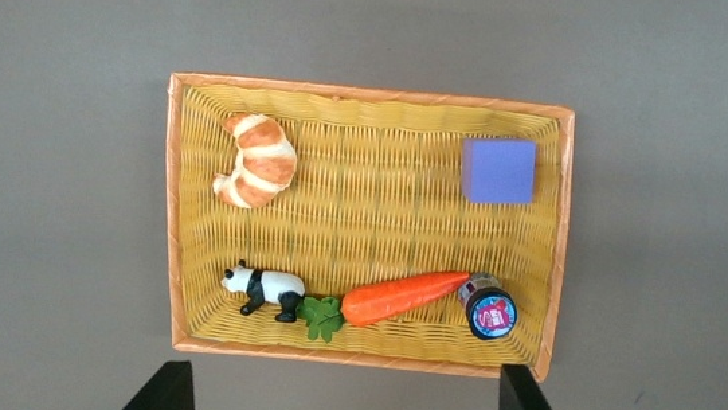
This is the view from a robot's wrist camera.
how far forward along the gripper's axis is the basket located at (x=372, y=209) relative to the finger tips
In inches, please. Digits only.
16.3
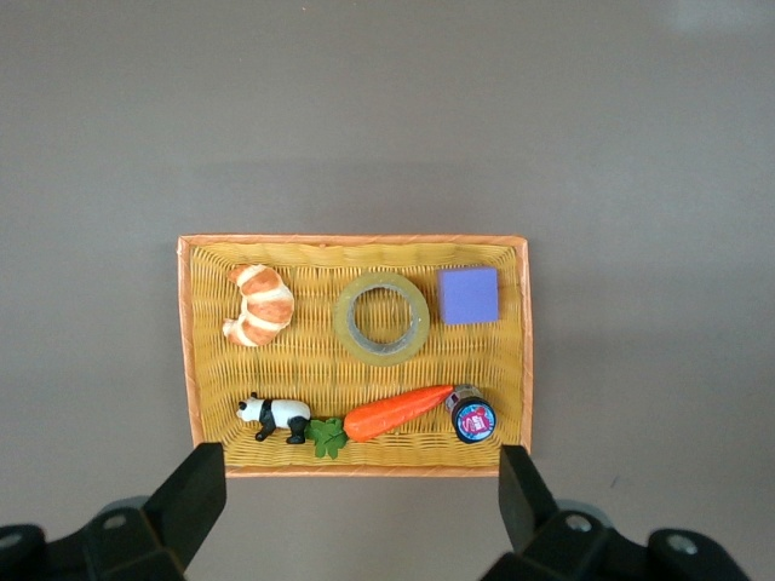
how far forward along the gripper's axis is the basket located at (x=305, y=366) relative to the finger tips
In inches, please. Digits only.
16.9
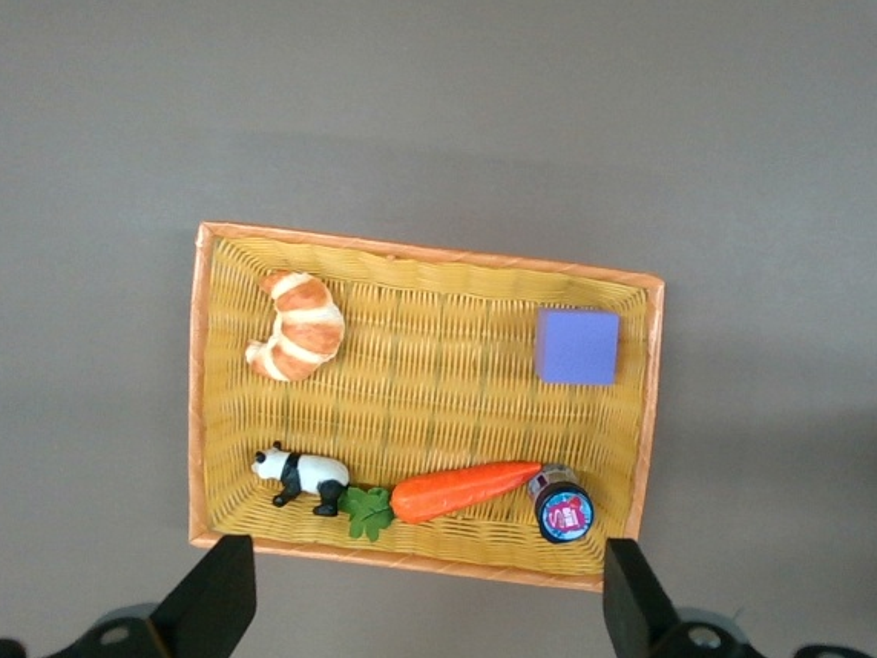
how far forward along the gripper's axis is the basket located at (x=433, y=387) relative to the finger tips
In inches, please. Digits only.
15.8
